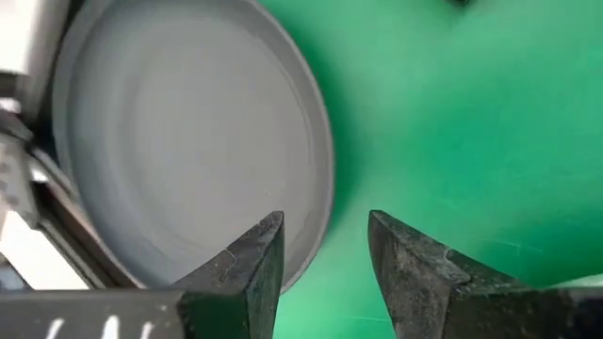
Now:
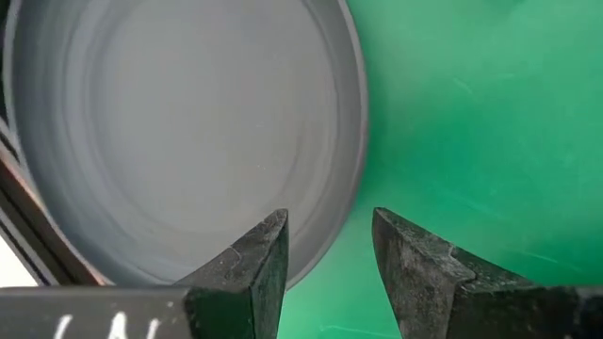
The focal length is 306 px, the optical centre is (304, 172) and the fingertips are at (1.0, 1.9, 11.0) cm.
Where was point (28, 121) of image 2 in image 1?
[78, 161]
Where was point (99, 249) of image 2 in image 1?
[147, 265]
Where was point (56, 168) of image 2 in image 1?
[100, 197]
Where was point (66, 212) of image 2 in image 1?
[115, 239]
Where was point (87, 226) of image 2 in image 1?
[132, 249]
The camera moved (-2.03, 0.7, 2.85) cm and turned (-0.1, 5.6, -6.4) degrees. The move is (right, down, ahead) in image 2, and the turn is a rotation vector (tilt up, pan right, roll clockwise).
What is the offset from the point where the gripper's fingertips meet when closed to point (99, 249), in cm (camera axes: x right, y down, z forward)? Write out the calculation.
In image 1: (147, 265)
Lens distortion: small
Corrected for the turn = (147, 265) rotated by (0.1, -5.6, 6.4) degrees = (97, 249)
Disparity in x = 97 - 99 = -2 px, too small to triangulate
Estimated depth ≈ 19.7 cm
Right of the camera = (x - centre x) · depth / focal length = (99 - 304) · 19.7 / 306 = -13.2 cm
Down from the camera = (y - centre y) · depth / focal length = (249 - 172) · 19.7 / 306 = 5.0 cm
From the fingertips = (right, down, depth) - fingertips = (-13.2, 5.0, 19.7) - (1.0, 1.9, 11.0) = (-14.2, 3.1, 8.7) cm
Between the fingers? no
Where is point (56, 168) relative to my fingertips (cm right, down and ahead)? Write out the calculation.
In image 1: (100, 197)
Lens distortion: small
Corrected for the turn = (100, 197) rotated by (0.1, -5.6, 6.4) degrees = (52, 172)
Disparity in x = 52 - 56 = -4 px, too small to triangulate
Estimated depth ≈ 19.7 cm
Right of the camera ≈ -16.2 cm
Down from the camera ≈ -0.3 cm
From the fingertips = (right, down, depth) - fingertips = (-16.2, -0.3, 19.7) - (1.0, 1.9, 11.0) = (-17.2, -2.2, 8.7) cm
Between the fingers? no
